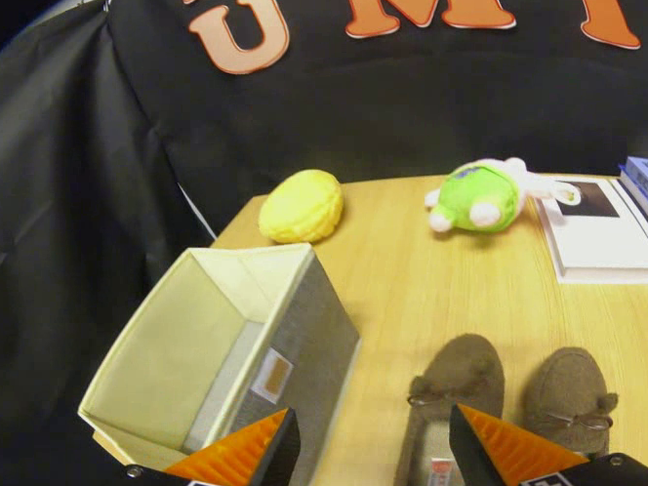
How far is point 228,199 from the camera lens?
1.057 metres

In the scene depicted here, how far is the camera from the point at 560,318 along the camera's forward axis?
297 mm

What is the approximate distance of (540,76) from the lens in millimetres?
471

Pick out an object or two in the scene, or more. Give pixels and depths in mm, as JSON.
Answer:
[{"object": "wooden table", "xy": [401, 308], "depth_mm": 413}, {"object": "storage box", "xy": [225, 356], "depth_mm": 414}, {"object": "yellow round plush", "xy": [301, 206], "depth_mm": 553}, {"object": "white book", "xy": [601, 229], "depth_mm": 341}]

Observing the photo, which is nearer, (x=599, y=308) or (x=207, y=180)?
(x=599, y=308)

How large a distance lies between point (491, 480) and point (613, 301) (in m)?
0.381

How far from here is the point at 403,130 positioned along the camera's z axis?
69.8 cm

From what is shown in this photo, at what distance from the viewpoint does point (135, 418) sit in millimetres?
261

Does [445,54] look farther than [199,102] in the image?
No

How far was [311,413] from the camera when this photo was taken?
0.261 m

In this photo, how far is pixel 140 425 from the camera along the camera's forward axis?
262mm

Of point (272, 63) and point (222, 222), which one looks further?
point (222, 222)

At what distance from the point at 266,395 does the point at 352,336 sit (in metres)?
0.186

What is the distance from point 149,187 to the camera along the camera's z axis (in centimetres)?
90.2

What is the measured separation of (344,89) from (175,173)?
0.644 metres

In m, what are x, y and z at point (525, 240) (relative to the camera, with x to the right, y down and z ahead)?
(0.306, -0.013, 0.422)

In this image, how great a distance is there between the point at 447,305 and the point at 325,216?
10.92 inches

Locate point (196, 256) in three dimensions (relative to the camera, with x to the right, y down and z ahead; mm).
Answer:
(-159, 15, 377)
